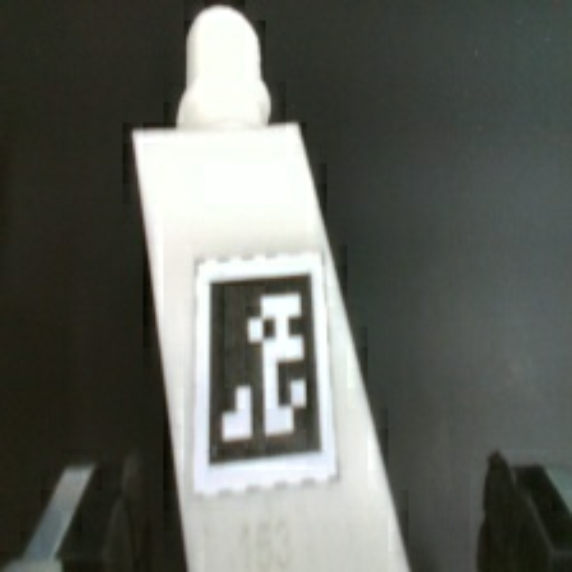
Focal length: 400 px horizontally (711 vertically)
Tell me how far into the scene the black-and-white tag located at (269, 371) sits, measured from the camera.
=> Around 7.5 centimetres.
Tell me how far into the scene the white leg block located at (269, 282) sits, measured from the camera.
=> Around 8.0 centimetres.
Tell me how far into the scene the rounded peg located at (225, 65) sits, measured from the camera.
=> Around 10.3 centimetres.
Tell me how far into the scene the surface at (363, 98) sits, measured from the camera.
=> Around 13.8 centimetres.
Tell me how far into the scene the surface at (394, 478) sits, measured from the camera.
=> Around 10.7 centimetres.
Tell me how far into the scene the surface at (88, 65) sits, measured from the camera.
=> Around 13.6 centimetres.
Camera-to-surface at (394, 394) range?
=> The surface at (394, 394) sits about 11.3 centimetres away.
